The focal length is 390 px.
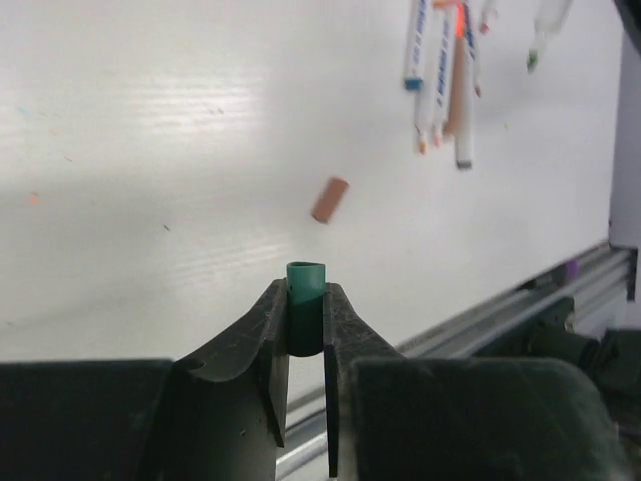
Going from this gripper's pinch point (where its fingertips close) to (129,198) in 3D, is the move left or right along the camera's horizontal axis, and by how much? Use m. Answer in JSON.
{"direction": "left", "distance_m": 0.092}

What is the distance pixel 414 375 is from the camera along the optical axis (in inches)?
1.30

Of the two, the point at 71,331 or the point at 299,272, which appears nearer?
the point at 299,272

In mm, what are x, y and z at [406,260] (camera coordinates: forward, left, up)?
(321, -68, -11)

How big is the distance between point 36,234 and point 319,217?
0.155 metres

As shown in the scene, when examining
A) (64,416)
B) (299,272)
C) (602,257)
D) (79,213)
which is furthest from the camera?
(602,257)

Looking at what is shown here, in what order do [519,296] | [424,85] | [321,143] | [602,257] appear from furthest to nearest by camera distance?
[602,257] > [519,296] > [424,85] > [321,143]

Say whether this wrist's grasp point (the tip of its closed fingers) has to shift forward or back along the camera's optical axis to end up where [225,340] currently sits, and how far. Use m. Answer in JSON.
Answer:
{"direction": "back", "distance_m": 0.061}

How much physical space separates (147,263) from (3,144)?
79 mm

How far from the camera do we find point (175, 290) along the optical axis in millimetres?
217

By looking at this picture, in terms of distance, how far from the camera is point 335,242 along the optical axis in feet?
0.906

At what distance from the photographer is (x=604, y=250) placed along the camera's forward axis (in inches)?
22.96

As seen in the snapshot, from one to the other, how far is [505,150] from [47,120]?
36.9cm

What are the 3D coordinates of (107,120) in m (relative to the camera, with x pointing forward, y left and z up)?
(0.186, 0.103, 0.060)

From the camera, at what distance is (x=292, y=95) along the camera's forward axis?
24.1cm

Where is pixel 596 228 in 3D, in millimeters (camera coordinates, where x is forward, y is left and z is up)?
(540, -380, 24)

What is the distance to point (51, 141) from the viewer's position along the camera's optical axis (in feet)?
0.573

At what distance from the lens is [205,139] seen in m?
0.214

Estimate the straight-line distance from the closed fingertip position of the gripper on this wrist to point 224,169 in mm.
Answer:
107

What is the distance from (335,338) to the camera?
0.090 metres

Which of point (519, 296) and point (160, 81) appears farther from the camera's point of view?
point (519, 296)

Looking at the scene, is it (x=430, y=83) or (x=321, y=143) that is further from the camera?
(x=430, y=83)

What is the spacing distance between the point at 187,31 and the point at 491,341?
15.33 inches

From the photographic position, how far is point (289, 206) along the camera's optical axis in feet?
0.825

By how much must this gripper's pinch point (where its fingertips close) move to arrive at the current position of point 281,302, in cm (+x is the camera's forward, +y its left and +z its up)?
(-3.2, 0.7, -0.1)

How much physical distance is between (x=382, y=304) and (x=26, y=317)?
228 mm

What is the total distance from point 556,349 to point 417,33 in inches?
13.80
